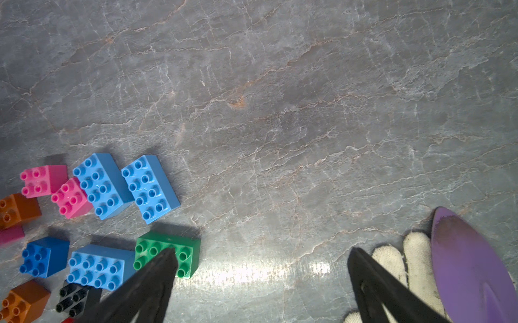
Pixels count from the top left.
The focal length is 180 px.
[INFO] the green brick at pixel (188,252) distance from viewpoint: 19 cm.
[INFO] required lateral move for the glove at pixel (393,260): Right.
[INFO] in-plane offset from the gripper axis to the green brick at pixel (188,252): 8 cm to the left, then 8 cm down.
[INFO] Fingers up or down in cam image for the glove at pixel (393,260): Down.
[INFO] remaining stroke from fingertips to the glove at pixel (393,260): 6 cm.
